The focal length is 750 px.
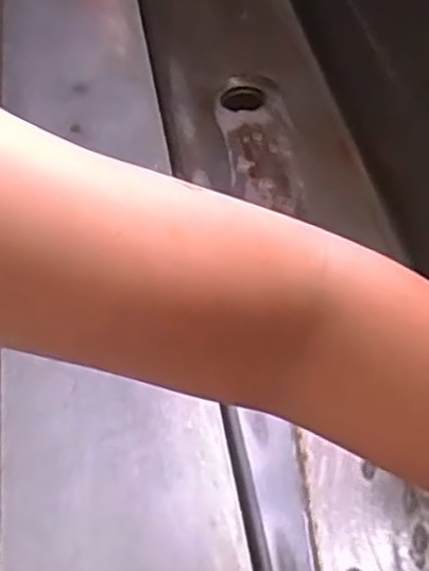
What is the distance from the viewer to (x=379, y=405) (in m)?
0.30

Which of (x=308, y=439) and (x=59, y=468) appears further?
(x=308, y=439)

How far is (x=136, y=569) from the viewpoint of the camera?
0.62m

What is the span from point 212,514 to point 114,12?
905 mm

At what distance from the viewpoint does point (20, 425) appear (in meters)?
0.69

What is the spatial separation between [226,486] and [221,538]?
41 mm

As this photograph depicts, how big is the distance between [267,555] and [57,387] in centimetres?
27.9

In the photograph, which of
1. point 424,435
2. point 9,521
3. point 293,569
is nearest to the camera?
point 424,435

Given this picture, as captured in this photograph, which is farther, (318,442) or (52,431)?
(318,442)

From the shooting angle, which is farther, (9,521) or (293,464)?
(293,464)

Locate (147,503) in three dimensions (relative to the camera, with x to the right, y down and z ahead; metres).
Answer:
(-0.056, 0.182, 0.649)

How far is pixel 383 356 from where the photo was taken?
290mm

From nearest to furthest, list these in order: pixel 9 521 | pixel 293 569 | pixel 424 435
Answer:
pixel 424 435 < pixel 9 521 < pixel 293 569

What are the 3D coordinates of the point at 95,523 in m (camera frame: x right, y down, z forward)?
(-0.099, 0.197, 0.645)

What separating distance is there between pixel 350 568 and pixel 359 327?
0.60 meters

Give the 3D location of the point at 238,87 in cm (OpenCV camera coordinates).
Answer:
(4.1, -34.0, 125.7)

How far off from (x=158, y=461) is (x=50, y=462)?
96 millimetres

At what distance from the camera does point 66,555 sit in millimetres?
634

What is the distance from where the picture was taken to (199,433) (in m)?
0.67

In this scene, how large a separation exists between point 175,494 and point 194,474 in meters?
0.02

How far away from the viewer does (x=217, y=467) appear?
0.66 metres

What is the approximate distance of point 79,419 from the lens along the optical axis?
69.1 centimetres

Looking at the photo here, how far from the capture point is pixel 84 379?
2.361 feet
